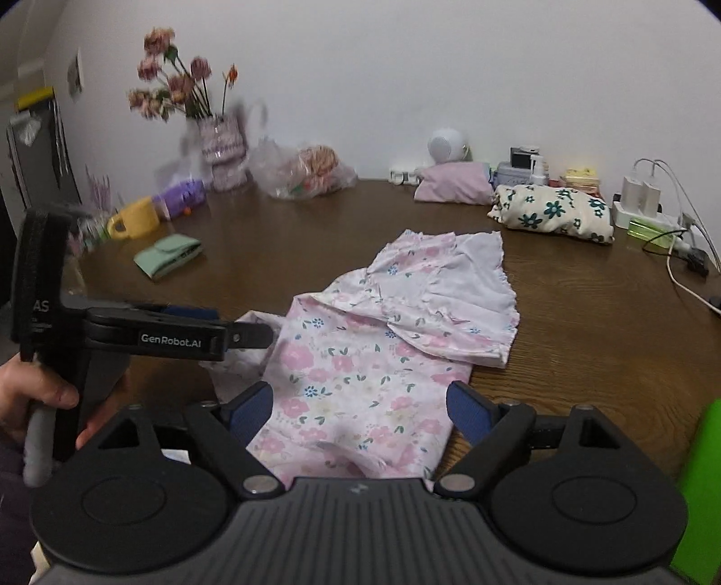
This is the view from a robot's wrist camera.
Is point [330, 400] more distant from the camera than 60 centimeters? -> Nope
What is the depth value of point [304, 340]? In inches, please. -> 11.3 inches
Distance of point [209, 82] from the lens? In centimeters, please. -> 84.5 centimeters
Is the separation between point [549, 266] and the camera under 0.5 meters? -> Yep
